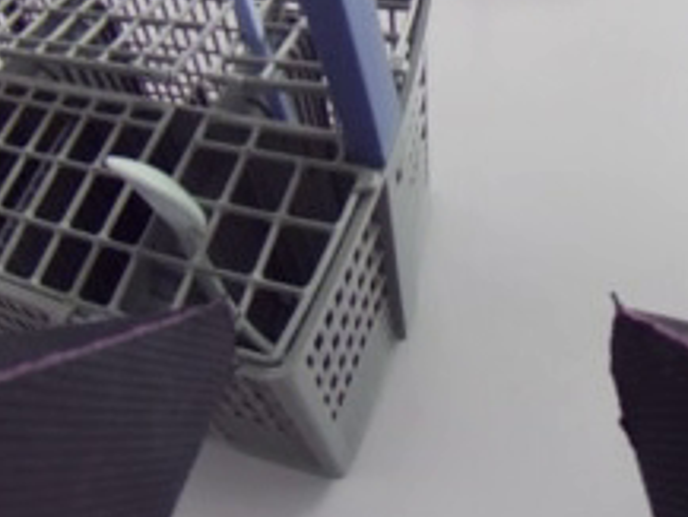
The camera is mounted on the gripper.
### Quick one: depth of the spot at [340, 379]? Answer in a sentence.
The range from the camera to the spot at [340, 379] is 0.222 m.

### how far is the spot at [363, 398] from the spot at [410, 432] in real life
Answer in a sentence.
The Euclidean distance from the spot at [410, 432] to the spot at [363, 398] measures 0.028 m.

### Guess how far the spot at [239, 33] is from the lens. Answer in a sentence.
The spot at [239, 33] is at a depth of 0.225 m.

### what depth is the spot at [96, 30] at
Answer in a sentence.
Along the camera's viewing axis, the spot at [96, 30] is 0.235 m out.

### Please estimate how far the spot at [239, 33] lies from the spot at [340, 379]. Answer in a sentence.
The 3D distance between the spot at [239, 33] and the spot at [340, 379] comes to 0.115 m.

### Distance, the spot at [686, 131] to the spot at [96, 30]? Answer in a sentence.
From the spot at [686, 131] to the spot at [96, 30] it is 0.281 m.

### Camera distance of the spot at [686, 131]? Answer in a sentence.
Seen from the camera, the spot at [686, 131] lies at a depth of 0.331 m.

